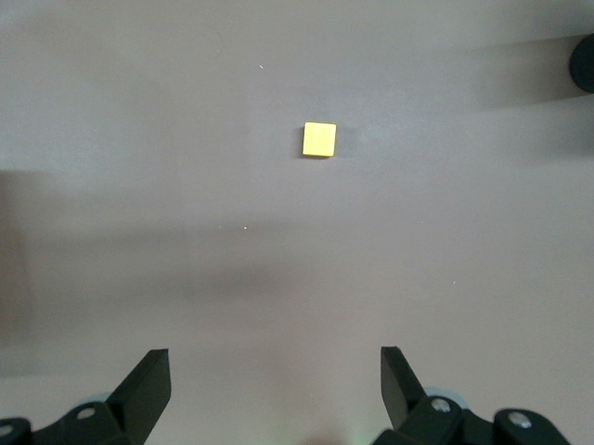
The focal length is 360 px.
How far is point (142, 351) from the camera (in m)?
0.68
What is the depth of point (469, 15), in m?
0.58
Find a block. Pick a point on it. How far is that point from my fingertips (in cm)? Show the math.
Where the fingertips would meet: pixel (275, 354), depth ≈ 16.4 cm
Block: pixel (319, 140), depth ≈ 57.7 cm
Ahead = object depth − fingertip depth = 57.7 − 16.4 = 41.3 cm
Right of the fingertips ≈ 4.4 cm
Down from the fingertips ≈ -19.4 cm
Straight-line distance = √(ahead² + right² + down²) = √(41.3² + 4.4² + (-19.4)²) = 45.8 cm
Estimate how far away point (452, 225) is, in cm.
63.6
